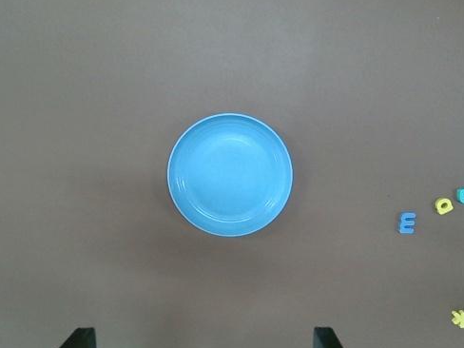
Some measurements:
Q1. Tell me if the blue plate at <229, 168> is wider than 40 cm.
A1. no

